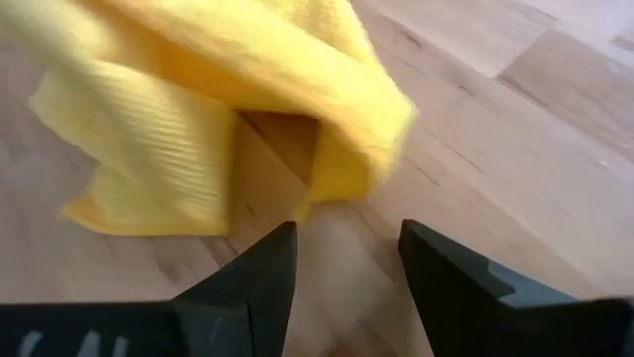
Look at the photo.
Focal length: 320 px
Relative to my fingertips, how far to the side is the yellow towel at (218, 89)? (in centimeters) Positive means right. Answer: -4.6
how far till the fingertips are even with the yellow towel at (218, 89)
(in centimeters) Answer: 1.6
